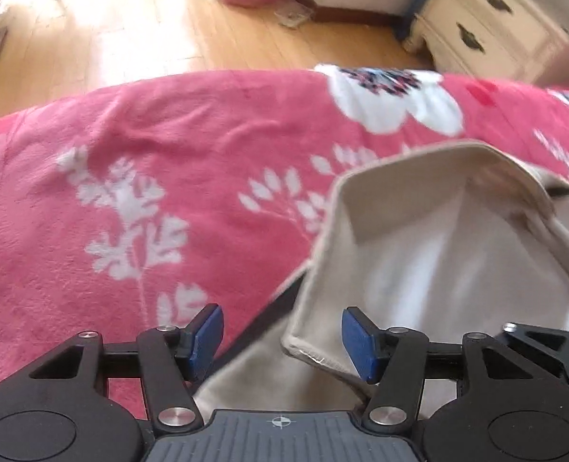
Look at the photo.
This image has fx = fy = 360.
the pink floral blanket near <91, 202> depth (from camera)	242 millimetres
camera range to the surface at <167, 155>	273 millimetres
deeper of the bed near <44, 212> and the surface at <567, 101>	the surface at <567, 101>
